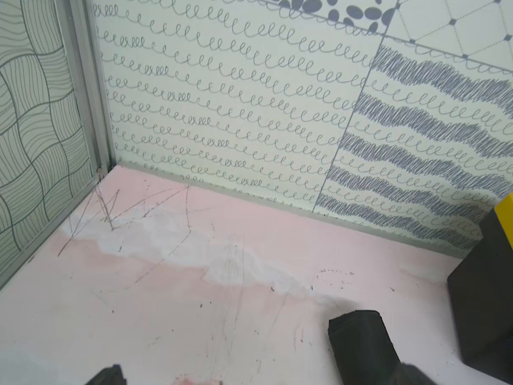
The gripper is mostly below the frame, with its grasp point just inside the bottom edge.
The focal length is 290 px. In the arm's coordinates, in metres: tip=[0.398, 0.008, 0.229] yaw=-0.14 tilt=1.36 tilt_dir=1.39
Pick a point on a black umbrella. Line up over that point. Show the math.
Black umbrella: pixel (358, 348)
Going straight down, the gripper lands: below the picture
Error right in the picture ≈ 0.137 m
Error up in the picture ≈ 0.112 m
Picture right, in the arm's axes = (cos(yaw), sin(yaw)) = (cos(-0.14), sin(-0.14)) = (0.990, -0.140)
Picture up, in the arm's axes = (-sin(yaw), cos(yaw)) = (0.140, 0.990)
Move = error right × picture right + error up × picture up = 0.137 × (0.990, -0.140) + 0.112 × (0.140, 0.990) = (0.151, 0.092) m
Target = tip + move = (0.398, 0.008) + (0.151, 0.092) = (0.549, 0.100) m
Distance to move = √(0.151² + 0.092²) = 0.177 m
Already lined up (within 0.02 m)? 0.177 ≥ 0.02, so no
